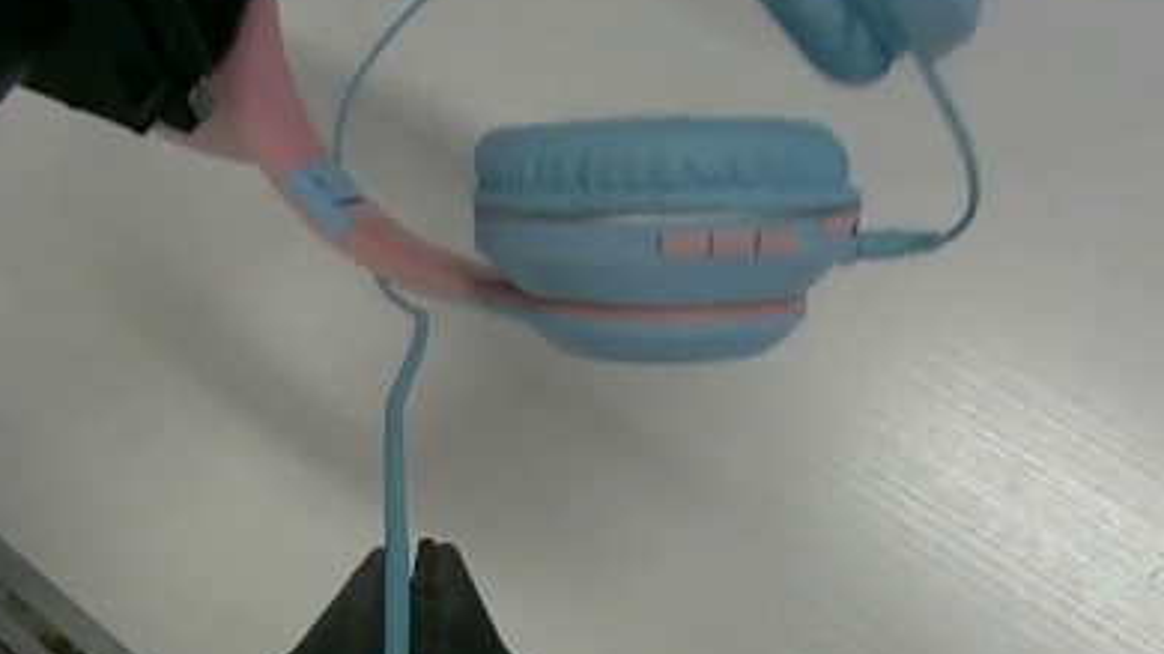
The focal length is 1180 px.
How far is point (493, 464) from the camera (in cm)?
44.6
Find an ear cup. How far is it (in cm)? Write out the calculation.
Location: (673, 213)
Edges: (476, 212), (858, 212)
Span in pixels = 858 - 476 = 382 px
Physical span ≈ 8.6 cm
Distance from the camera = focal length · physical span / span in pixels = 1180 · 8.6 / 382 = 26.6 cm
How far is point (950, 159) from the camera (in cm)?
44.1
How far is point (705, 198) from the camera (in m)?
0.253
